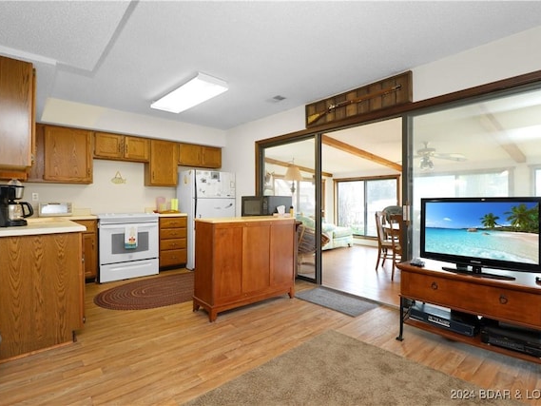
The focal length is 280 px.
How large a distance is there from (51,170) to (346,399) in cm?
470

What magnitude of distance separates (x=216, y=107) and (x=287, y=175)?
1534mm

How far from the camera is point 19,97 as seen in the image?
2.42 meters

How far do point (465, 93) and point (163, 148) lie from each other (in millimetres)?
4528

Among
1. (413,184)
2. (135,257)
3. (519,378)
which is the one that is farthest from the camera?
(135,257)

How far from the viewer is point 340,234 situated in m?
7.28

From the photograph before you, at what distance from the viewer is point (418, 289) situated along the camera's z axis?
2356mm

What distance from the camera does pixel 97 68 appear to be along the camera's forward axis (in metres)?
3.09

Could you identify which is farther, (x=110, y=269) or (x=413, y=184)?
(x=110, y=269)

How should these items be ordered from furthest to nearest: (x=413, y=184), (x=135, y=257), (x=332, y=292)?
(x=135, y=257)
(x=332, y=292)
(x=413, y=184)

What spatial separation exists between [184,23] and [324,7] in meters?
1.09

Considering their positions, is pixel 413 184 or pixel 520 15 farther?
pixel 413 184

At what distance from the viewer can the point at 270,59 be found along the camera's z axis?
9.30 ft

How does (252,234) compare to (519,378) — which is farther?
(252,234)

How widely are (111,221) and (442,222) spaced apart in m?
4.29

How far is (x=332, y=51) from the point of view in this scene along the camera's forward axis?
2.66m

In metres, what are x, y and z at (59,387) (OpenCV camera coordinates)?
(-1.34, 1.18, 1.88)

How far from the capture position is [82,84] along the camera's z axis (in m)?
3.51

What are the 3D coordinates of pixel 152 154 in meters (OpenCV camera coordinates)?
(-2.04, -0.84, 5.05)

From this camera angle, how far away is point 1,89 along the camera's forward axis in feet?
7.74

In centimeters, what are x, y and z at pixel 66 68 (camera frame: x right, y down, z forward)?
(-211, -139, 305)

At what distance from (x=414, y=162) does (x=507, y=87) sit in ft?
3.22

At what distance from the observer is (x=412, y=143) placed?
3022 mm
